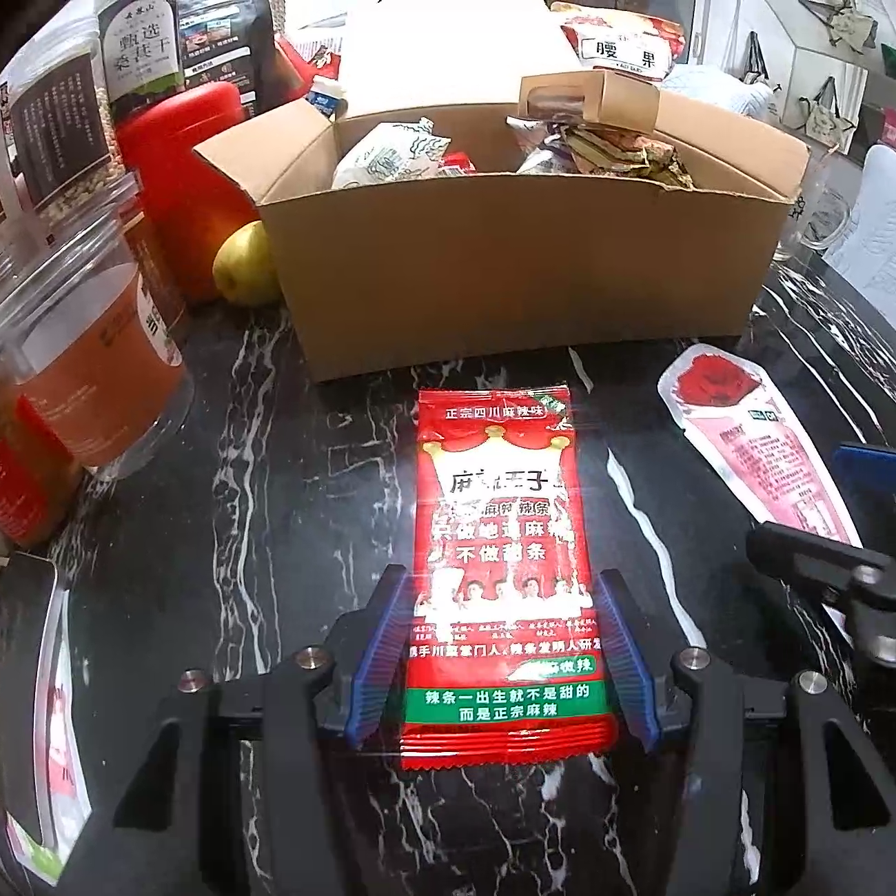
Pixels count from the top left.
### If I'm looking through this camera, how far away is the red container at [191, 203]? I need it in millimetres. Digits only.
168

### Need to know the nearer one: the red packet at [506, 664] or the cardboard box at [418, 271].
red packet

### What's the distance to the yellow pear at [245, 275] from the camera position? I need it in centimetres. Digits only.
18.6

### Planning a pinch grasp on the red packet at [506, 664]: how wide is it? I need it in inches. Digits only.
2.0

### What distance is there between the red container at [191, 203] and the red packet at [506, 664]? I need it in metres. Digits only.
0.289

